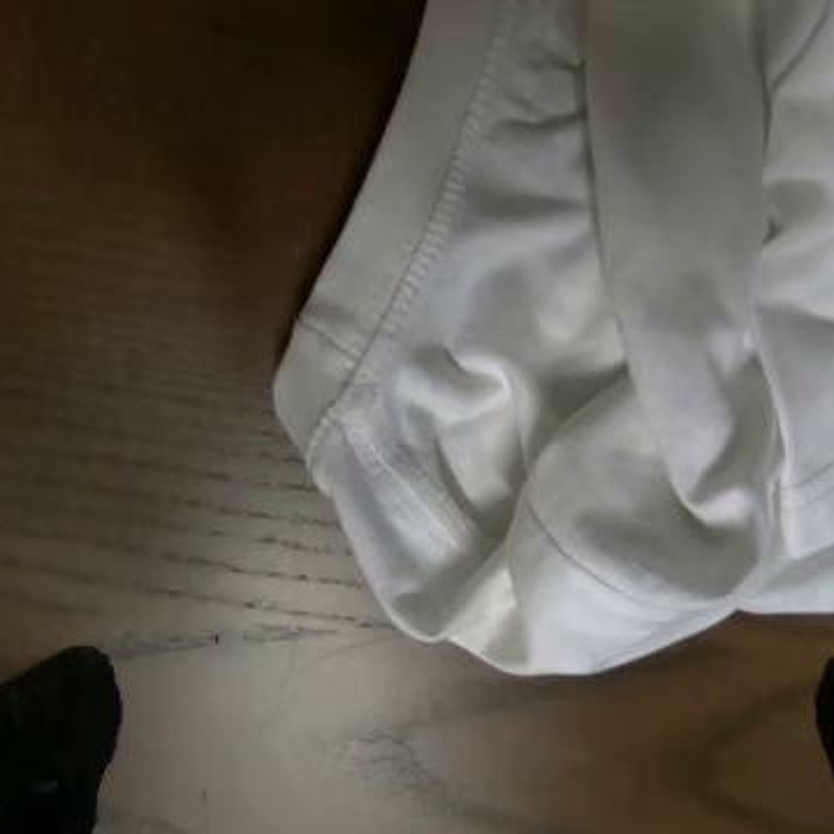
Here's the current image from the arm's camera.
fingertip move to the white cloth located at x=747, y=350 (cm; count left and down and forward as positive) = -6.7, -0.7, +10.0
